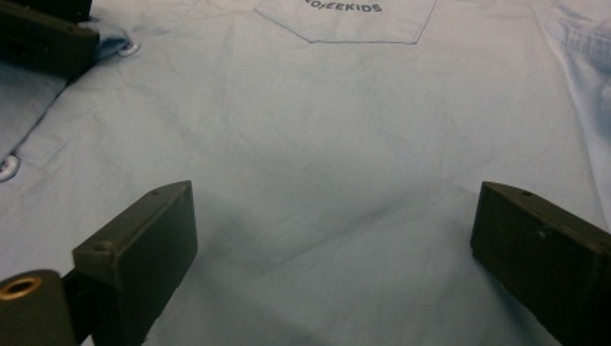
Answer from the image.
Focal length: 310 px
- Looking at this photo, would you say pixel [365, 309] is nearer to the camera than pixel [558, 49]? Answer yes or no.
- yes
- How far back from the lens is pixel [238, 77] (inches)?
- That's 6 inches.
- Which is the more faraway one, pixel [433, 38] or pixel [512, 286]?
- My answer is pixel [433, 38].
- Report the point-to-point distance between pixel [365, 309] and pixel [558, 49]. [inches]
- approx 5 inches
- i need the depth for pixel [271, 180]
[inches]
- About 4 inches.
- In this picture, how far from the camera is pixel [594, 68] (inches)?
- Close to 5 inches.
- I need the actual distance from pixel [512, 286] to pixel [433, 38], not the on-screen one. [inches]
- The distance is about 4 inches.
